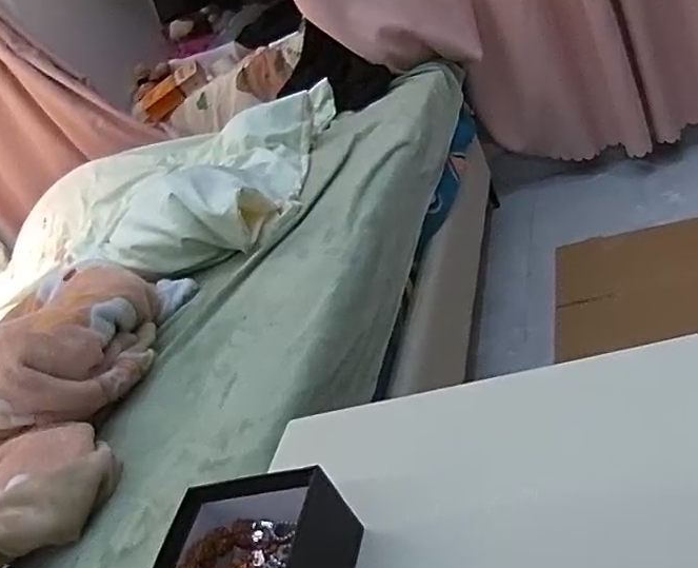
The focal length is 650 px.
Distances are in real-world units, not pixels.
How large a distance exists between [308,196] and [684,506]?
81.5 centimetres

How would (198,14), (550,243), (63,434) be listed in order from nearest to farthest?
1. (63,434)
2. (550,243)
3. (198,14)

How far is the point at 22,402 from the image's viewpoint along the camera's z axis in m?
0.606

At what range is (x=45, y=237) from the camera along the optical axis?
1735mm

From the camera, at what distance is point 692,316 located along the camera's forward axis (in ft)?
3.330

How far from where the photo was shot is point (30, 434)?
1.951ft

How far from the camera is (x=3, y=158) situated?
207.2 centimetres

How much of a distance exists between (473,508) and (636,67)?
4.743 ft

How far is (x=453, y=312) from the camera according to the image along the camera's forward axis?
3.395 ft

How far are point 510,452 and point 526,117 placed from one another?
4.695ft

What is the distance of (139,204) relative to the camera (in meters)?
0.948

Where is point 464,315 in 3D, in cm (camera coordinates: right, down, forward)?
(20.0, 5.4, 111.3)

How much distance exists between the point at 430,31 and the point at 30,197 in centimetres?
149.6

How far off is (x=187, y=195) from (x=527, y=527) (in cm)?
69.9

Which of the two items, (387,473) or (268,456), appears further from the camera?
(268,456)

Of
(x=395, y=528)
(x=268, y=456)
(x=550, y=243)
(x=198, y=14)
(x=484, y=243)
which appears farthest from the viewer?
(x=198, y=14)

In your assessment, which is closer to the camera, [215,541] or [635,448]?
[635,448]

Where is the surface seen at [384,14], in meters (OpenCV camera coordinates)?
(0.052, -0.637, 1.440)

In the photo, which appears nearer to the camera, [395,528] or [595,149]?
[395,528]

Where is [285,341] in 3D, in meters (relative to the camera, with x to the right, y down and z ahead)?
(-0.063, 0.055, 0.641)

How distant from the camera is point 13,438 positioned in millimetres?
605

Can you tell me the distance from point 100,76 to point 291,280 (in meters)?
1.804

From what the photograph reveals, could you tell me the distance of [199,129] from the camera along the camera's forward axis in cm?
192.7
